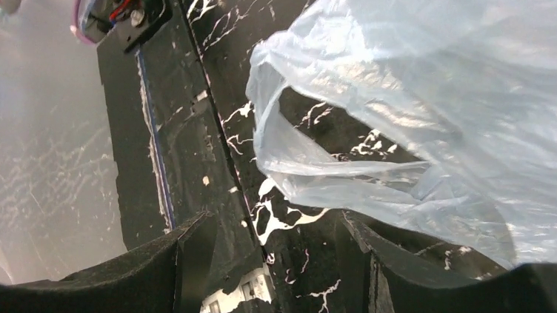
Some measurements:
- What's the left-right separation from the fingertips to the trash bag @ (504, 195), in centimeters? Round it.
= right: 10
